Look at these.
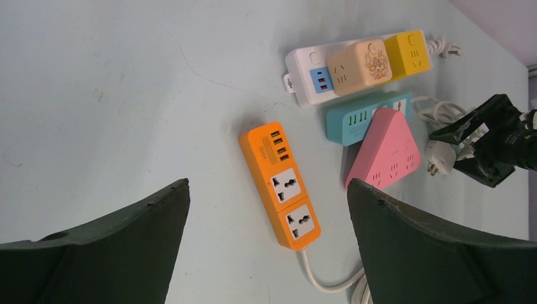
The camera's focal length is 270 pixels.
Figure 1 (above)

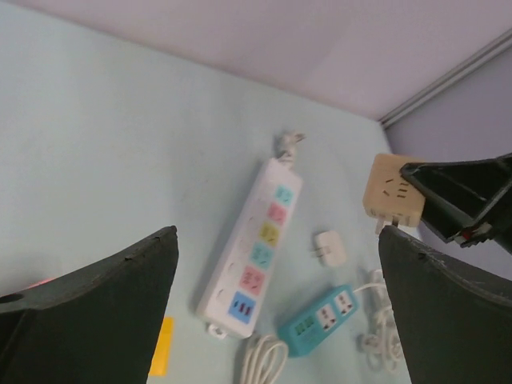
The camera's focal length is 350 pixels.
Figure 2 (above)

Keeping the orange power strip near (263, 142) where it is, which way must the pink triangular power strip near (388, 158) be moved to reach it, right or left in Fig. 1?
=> Left.
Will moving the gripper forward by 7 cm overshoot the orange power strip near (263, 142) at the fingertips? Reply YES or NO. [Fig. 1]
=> NO.
